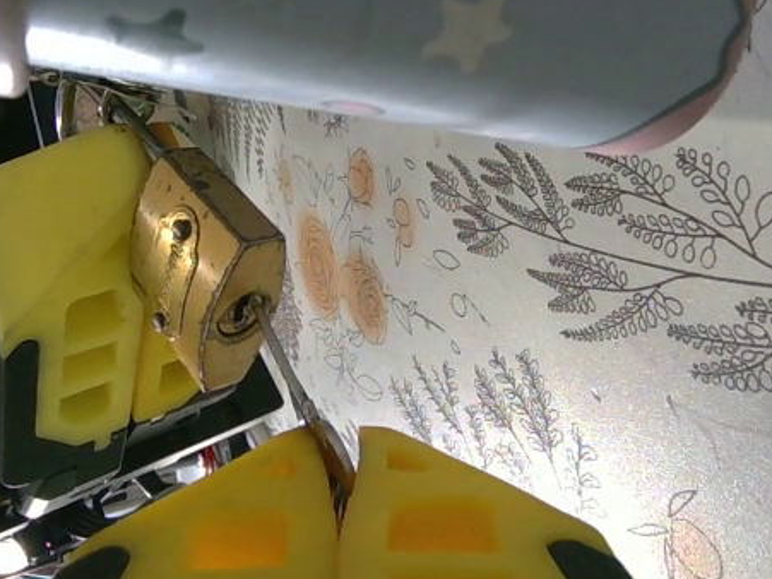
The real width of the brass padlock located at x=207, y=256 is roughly 3 centimeters.
